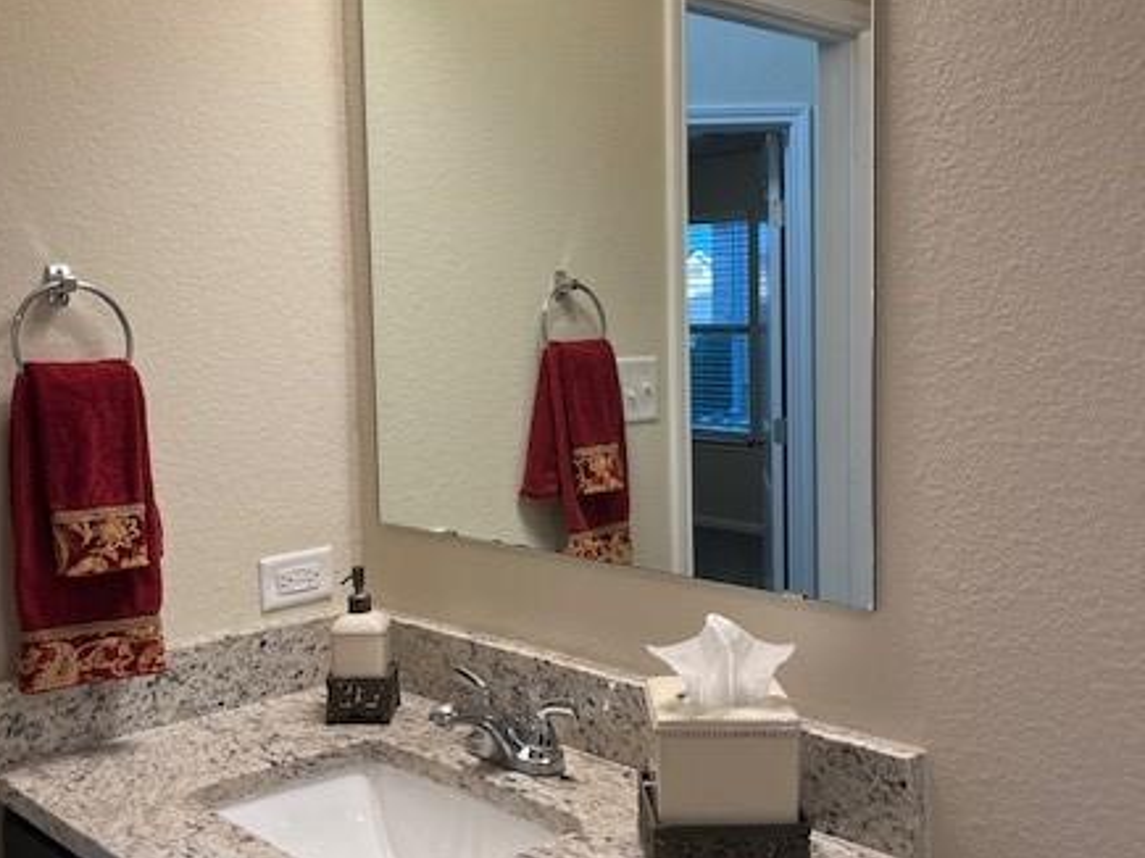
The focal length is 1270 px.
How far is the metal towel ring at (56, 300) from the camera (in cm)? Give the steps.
Edge pixels: (9, 323), (131, 323)
True span ≈ 14.3 cm
Apparent span = 131 − 9 = 122 px
Distance = focal length × true span ÷ apparent span = 1270 × 14.3 ÷ 122 = 148.9 cm
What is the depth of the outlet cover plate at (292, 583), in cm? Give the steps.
Edge pixels: (258, 587), (336, 573)
True span ≈ 10.8 cm
Apparent span = √((336 − 258)² + (587 − 573)²) = 79 px
Distance = focal length × true span ÷ apparent span = 1270 × 10.8 ÷ 79 = 173.6 cm
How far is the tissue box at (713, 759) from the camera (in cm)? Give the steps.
Edge pixels: (648, 751), (802, 751)
True span ≈ 13.8 cm
Apparent span = 802 − 648 = 154 px
Distance = focal length × true span ÷ apparent span = 1270 × 13.8 ÷ 154 = 113.8 cm
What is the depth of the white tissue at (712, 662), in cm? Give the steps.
Edge pixels: (651, 646), (782, 699)
True span ≈ 13.1 cm
Apparent span = √((782 − 651)² + (699 − 646)²) = 141 px
Distance = focal length × true span ÷ apparent span = 1270 × 13.1 ÷ 141 = 118.0 cm
